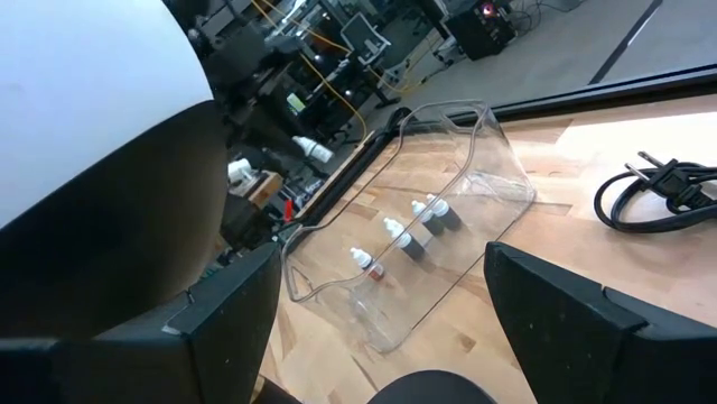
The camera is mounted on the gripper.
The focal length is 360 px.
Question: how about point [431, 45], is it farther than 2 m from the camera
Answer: yep

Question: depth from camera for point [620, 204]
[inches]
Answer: around 11 in

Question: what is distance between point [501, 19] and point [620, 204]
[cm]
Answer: around 344 cm

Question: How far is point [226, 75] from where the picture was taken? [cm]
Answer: around 35 cm

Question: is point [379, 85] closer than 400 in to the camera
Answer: yep

